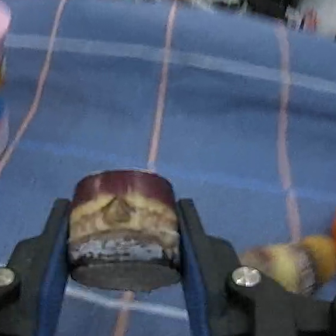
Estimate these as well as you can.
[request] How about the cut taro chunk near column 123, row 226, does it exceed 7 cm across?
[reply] Nope
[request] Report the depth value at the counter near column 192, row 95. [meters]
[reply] 0.253
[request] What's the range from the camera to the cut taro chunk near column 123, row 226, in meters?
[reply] 0.093
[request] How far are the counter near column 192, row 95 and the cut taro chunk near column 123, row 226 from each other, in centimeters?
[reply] 17.4
